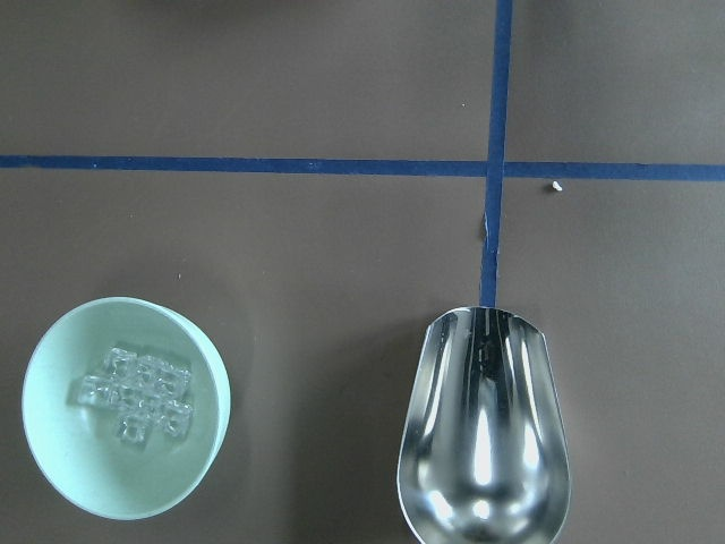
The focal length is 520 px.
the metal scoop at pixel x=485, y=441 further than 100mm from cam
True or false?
True.
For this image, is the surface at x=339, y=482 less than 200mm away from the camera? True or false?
False.
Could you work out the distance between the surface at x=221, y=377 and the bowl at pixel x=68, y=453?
Around 118mm.
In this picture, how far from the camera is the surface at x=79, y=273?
Around 388mm.
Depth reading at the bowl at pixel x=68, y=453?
Around 350mm.
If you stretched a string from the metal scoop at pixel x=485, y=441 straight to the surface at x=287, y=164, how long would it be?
Around 220mm.
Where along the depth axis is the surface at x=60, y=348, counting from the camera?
Around 350mm.
